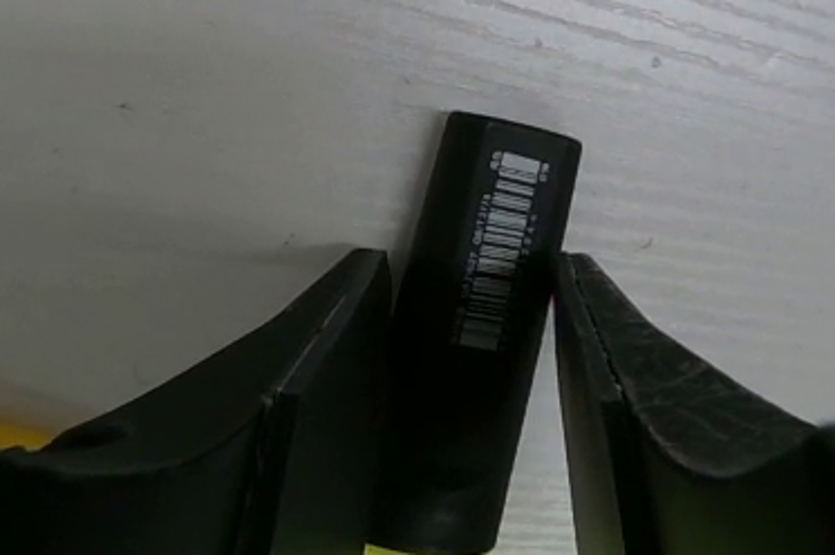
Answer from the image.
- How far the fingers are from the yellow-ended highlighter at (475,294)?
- I estimate 0.008 m.
